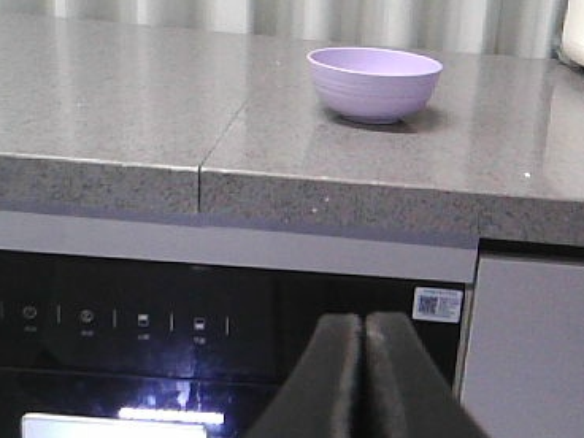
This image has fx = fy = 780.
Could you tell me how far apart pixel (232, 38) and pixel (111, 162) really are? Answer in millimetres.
Straight line: 591 millimetres.
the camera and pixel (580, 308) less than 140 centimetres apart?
Yes
